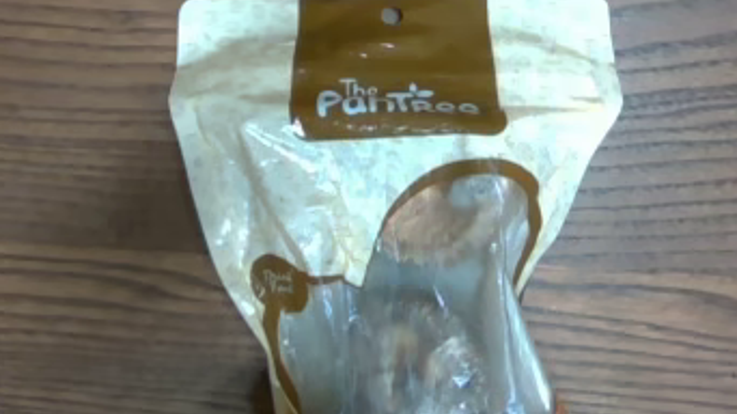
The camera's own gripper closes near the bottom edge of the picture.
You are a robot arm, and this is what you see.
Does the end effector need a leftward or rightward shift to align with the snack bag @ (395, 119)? Right.
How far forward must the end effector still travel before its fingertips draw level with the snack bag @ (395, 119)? Approximately 139 mm.
